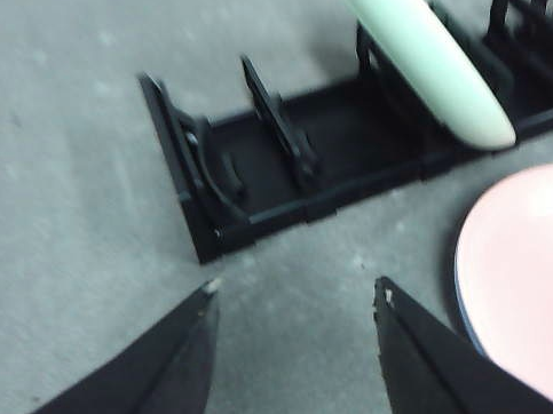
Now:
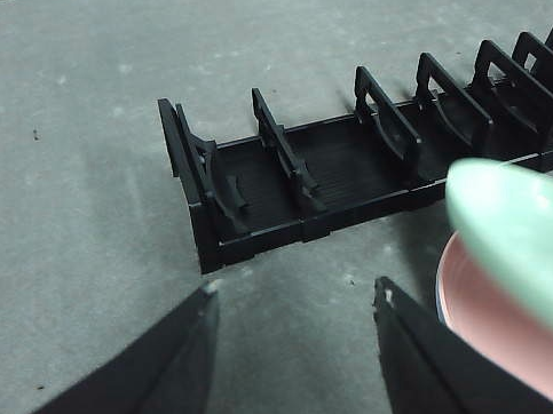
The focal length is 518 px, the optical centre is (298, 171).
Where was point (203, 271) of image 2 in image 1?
[201, 262]
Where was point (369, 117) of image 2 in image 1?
[373, 79]
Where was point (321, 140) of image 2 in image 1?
[322, 107]
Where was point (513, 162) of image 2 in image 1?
[536, 120]
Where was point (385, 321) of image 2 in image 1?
on the gripper
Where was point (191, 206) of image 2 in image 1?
[182, 198]
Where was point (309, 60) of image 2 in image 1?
[306, 15]
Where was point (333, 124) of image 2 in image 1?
[335, 88]
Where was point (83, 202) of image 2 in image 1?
[69, 193]
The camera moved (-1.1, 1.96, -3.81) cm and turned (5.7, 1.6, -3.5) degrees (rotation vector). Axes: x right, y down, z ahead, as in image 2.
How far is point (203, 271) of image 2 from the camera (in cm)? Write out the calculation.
Match in image 1: (201, 262)
Lens distortion: small
Without the rotation = (201, 262) rotated by (-5.7, -1.6, 3.5) degrees = (176, 310)
Shift in y = 310 - 271 = 39 px
Pixels from centre = 310 - 171 = 139 px
Depth = (focal length * move down - pixels from centre * move ahead) / shift = (518 * 1.96 - 139 * (-3.81)) / 39 = (1015.28 - (-529.59)) / 39 = 1544.87 / 39 = 39.6 cm
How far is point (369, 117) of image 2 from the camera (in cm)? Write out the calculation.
Match in image 1: (373, 79)
Lens distortion: small
Without the rotation = (373, 79) rotated by (-5.7, -1.6, 3.5) degrees = (361, 136)
Shift in y = 136 - 117 = 19 px
Pixels from centre = 136 - 171 = -35 px
Depth = (focal length * move down - pixels from centre * move ahead) / shift = (518 * 1.96 - (-35) * (-3.81)) / 19 = (1015.28 - 133.35) / 19 = 881.93 / 19 = 46.4 cm
